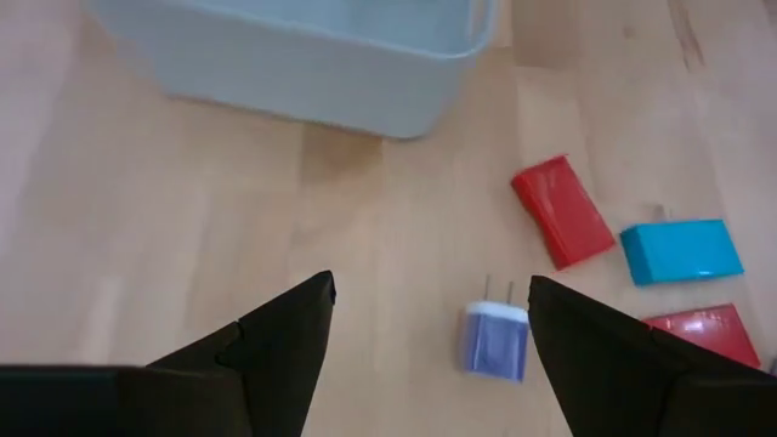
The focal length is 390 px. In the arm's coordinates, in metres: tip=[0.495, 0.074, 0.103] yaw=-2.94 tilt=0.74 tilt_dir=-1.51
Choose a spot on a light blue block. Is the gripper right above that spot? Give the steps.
Light blue block: at (678, 250)
Spot straight below the gripper: (387, 334)
Error right in the image ≈ 0.171 m
Error up in the image ≈ 0.047 m
Image right, in the arm's axes = (cos(yaw), sin(yaw)) = (cos(-2.94), sin(-2.94)) = (-0.980, -0.200)
Image up, in the arm's axes = (-sin(yaw), cos(yaw)) = (0.200, -0.980)
Move = error right * image right + error up * image up = 0.171 * (-0.980, -0.200) + 0.047 * (0.200, -0.980) = (-0.158, -0.080) m
New position = tip + move = (0.495, 0.074) + (-0.158, -0.080) = (0.337, -0.006) m
Distance to move = sqrt((-0.158)^2 + (-0.080)^2) = 0.177 m
Lined up (within 0.02 m)? 0.177 >= 0.02, so no
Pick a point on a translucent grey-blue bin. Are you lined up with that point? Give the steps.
Translucent grey-blue bin: at (355, 64)
Spot straight below the gripper: (387, 334)
Error right in the image ≈ -0.022 m
Error up in the image ≈ 0.112 m
Image right, in the arm's axes = (cos(yaw), sin(yaw)) = (cos(-2.94), sin(-2.94)) = (-0.980, -0.200)
Image up, in the arm's axes = (-sin(yaw), cos(yaw)) = (0.200, -0.980)
Move = error right * image right + error up * image up = -0.022 * (-0.980, -0.200) + 0.112 * (0.200, -0.980) = (0.044, -0.105) m
New position = tip + move = (0.495, 0.074) + (0.044, -0.105) = (0.539, -0.031) m
Distance to move = sqrt(0.044^2 + (-0.105)^2) = 0.114 m
Lined up (within 0.02 m)? 0.114 >= 0.02, so no
